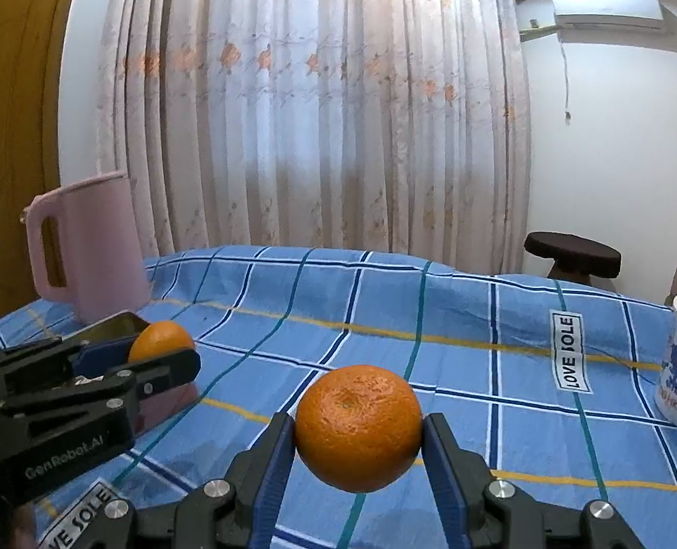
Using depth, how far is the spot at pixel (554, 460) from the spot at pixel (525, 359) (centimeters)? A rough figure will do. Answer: roughly 13 centimeters
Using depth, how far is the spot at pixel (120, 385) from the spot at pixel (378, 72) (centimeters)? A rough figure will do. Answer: roughly 151 centimeters
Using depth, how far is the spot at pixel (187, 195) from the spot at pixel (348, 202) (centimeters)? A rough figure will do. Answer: roughly 65 centimeters
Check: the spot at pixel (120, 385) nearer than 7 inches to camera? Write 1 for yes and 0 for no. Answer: 1
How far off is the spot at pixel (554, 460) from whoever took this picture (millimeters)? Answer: roughly 171 millimeters
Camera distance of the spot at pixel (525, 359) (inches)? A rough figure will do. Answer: roughly 11 inches
